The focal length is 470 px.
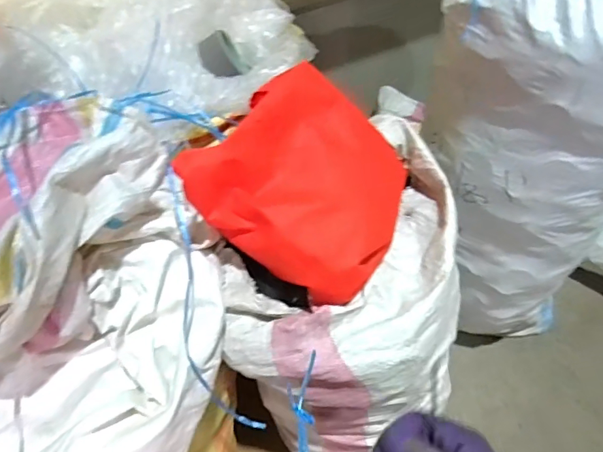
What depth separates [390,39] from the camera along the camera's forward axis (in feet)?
5.031

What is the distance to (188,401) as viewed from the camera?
591 millimetres

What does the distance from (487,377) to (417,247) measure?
0.762 meters

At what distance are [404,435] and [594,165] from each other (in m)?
0.679

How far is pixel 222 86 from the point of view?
846 millimetres

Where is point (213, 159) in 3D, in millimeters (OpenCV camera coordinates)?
(-107, -81, 576)

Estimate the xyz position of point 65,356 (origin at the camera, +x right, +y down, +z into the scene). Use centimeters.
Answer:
(-31.4, 17.3, 62.6)

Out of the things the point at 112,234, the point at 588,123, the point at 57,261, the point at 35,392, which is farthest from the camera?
the point at 588,123

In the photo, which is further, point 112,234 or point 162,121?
point 162,121

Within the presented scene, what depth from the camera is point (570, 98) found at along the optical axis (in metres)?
0.704

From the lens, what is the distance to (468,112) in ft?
2.743

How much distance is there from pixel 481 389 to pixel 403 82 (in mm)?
1028

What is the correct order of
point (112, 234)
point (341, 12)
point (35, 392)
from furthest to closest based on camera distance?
point (341, 12) > point (35, 392) > point (112, 234)

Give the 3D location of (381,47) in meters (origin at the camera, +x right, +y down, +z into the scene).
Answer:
(0.269, -0.596, 1.561)

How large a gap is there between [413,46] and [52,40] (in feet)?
3.601

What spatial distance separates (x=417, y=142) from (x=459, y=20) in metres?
0.217

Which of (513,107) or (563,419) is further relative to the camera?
(563,419)

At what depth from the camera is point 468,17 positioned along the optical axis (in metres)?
0.741

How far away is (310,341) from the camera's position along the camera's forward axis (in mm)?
634

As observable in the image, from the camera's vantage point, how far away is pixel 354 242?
1.939ft

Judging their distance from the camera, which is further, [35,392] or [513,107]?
[513,107]

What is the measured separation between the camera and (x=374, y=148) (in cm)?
67.0

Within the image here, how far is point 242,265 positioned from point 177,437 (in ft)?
0.799
